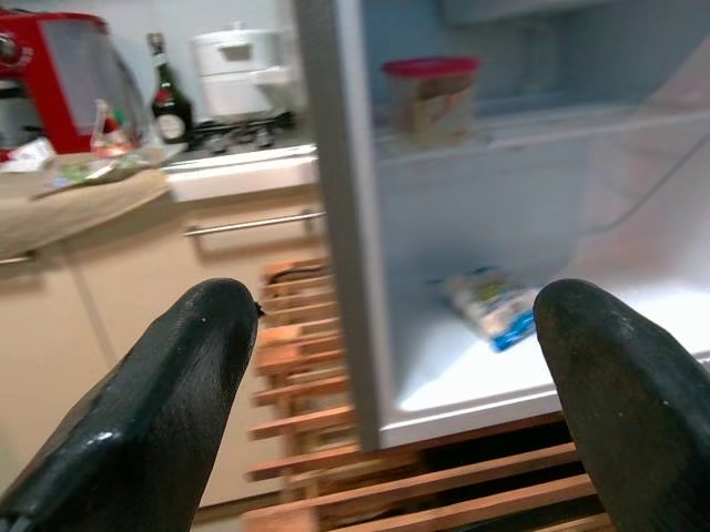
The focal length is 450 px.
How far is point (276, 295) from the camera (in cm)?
71.0
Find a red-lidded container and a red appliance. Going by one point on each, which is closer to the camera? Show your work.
Red-lidded container: pixel (429, 88), depth ≈ 37.3 cm
Red appliance: pixel (60, 60), depth ≈ 87.2 cm
Compare the depths: 37.3 < 87.2
Closer to the camera: red-lidded container
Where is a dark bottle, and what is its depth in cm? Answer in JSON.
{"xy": [171, 105], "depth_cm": 99.1}
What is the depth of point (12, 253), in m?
0.689
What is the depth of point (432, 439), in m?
0.386
